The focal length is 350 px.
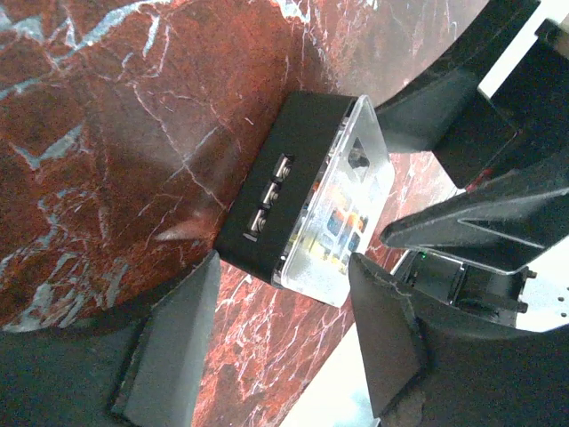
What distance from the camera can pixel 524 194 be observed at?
152mm

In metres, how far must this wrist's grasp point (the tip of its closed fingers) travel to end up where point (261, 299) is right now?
0.056

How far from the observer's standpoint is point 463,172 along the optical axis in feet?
0.685

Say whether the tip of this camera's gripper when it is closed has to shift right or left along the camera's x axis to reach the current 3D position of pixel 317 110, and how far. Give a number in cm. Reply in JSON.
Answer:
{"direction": "right", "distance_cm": 2.0}

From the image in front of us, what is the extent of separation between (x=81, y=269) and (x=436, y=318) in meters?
0.099

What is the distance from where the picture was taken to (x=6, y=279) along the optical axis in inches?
3.45

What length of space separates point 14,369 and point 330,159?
11.8cm

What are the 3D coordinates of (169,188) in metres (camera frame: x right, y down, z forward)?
(-0.041, -0.009, 0.121)

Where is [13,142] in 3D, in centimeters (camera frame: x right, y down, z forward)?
(-6.4, -1.7, 8.1)

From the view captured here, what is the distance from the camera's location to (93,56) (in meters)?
0.089

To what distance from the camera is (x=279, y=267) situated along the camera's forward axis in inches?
5.18

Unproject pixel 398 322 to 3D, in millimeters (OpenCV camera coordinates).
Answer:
(27, 26, 83)

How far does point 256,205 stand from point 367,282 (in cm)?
5.7

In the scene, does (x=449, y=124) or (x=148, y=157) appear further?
(x=449, y=124)

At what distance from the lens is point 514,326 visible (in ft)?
1.297

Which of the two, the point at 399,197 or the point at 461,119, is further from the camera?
the point at 399,197

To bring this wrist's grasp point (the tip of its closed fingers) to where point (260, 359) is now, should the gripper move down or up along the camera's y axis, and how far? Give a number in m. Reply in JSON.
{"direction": "down", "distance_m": 0.073}

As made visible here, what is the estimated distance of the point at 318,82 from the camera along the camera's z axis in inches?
7.05

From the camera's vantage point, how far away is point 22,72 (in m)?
0.078

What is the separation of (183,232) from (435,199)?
0.512 metres

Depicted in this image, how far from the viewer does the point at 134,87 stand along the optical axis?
10.0 centimetres

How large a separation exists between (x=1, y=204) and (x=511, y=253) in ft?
0.700

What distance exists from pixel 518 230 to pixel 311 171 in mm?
111

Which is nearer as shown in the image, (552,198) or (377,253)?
(552,198)

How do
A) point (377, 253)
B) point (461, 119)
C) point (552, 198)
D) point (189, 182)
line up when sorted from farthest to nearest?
point (377, 253)
point (461, 119)
point (552, 198)
point (189, 182)

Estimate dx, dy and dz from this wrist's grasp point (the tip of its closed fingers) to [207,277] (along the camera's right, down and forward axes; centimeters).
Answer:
(-2.2, 0.5, -2.5)

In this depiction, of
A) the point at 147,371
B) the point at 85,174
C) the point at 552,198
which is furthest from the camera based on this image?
the point at 552,198
